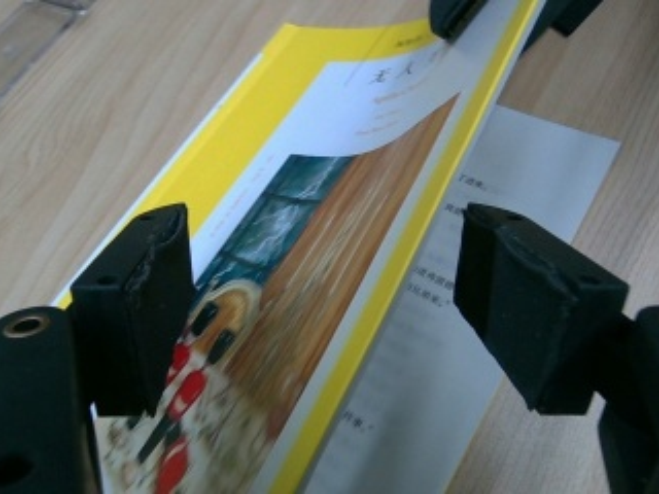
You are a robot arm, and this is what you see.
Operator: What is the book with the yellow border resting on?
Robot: A light wooden surface
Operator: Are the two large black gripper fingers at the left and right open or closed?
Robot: Open, spread apart
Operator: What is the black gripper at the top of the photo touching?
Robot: It is touching the top edge of a yellow-bordered book cover or page.
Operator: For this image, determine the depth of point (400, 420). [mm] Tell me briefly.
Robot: Approximately 144 mm.
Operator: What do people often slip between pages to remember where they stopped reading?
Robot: A bookmark
